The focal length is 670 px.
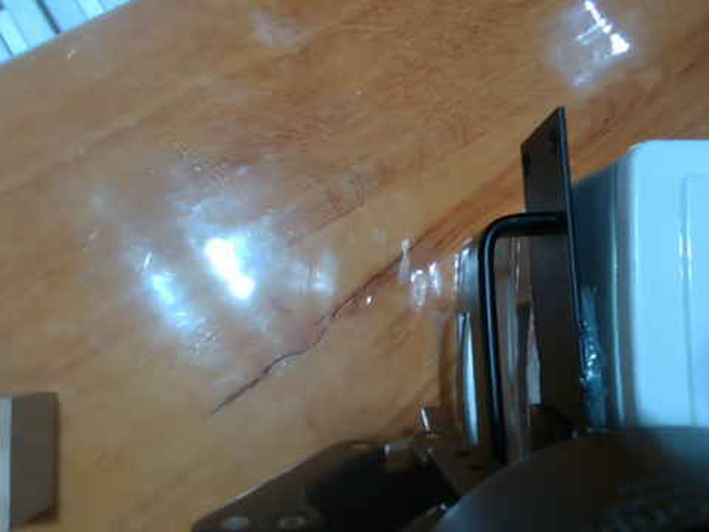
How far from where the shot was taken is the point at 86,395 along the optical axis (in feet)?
1.182

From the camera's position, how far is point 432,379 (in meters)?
0.381

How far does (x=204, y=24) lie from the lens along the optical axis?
391 millimetres

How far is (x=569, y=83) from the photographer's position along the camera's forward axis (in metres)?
0.409

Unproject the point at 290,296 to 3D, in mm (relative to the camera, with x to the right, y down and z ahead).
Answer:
(-36, 17, 377)

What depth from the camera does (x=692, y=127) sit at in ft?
1.355

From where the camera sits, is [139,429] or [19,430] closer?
[19,430]

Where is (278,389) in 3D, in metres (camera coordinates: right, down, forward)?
(-0.042, 0.068, 0.371)

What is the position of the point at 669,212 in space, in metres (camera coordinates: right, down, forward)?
(0.089, -0.015, 0.186)

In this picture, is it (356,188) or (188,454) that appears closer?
(188,454)

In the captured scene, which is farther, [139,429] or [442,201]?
[442,201]

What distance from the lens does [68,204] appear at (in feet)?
1.218

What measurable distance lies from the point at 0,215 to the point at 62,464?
0.137 meters

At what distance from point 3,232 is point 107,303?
0.217 feet

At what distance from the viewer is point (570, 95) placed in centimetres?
40.8

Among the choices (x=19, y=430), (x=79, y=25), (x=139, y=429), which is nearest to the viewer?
(x=19, y=430)

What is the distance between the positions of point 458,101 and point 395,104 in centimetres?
3.9

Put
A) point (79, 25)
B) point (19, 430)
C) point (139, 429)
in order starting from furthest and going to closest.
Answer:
point (79, 25) → point (139, 429) → point (19, 430)

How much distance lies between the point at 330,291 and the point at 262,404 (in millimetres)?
72

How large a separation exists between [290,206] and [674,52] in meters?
0.261

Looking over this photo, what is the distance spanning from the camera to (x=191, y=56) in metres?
0.388

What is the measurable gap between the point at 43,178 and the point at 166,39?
0.104 meters

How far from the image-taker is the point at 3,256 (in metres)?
0.365
